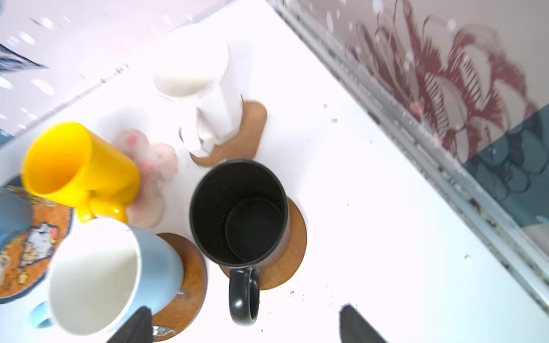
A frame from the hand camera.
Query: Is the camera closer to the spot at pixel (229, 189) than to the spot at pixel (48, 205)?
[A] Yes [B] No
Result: A
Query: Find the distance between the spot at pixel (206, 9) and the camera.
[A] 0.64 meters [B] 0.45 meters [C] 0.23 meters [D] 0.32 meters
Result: B
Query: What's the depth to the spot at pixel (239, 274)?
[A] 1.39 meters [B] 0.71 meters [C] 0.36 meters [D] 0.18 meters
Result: D
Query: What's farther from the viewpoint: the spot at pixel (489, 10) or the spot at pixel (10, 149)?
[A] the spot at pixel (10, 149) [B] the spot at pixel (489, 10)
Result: A
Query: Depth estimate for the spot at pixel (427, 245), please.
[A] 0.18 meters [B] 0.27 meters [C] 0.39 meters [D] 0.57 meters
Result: B
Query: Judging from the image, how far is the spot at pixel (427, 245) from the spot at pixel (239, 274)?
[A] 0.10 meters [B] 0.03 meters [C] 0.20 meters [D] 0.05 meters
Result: C
